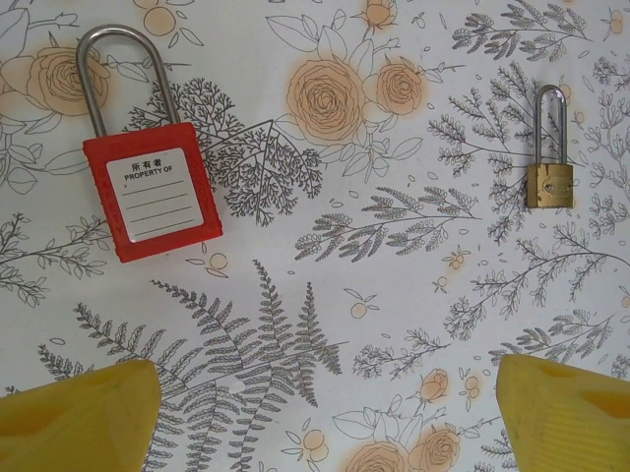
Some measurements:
- L/R of the small brass padlock seen at <549, 184> w.r.t. gripper: right
- sensor-to-small brass padlock seen at <549, 184> distance: 0.22 m
- fingers to the red padlock seen at <153, 202> forward along the gripper's pointing direction: 0.06 m
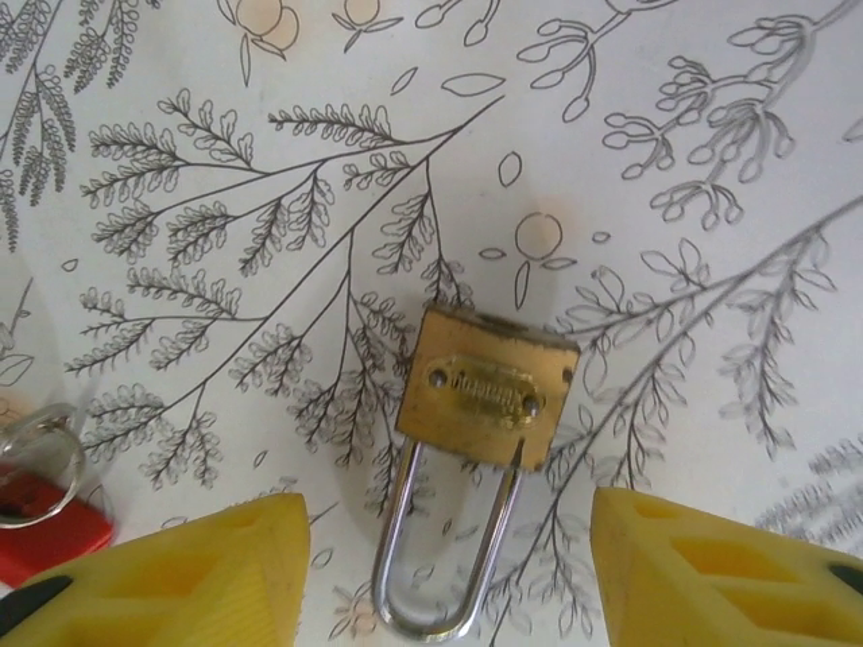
- L/R of the key seen at <47, 533> w.r.t. gripper: left
- sensor-to-key seen at <47, 533> distance: 0.11 m
- fingers to the padlock seen at <488, 388> forward along the gripper's pointing direction: 0.01 m
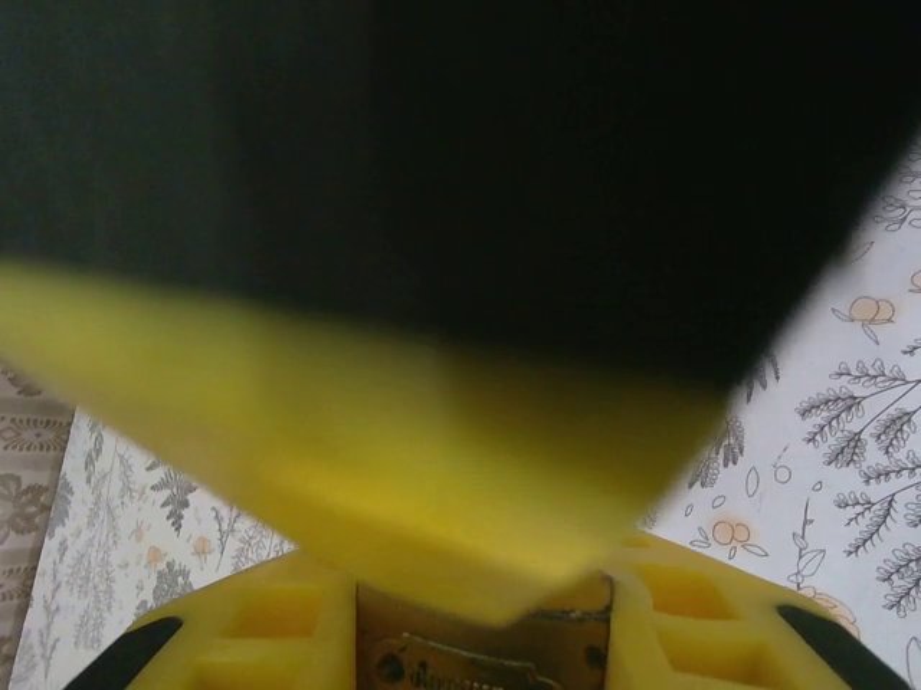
- sensor-to-padlock seen at <490, 654> distance: 0.06 m
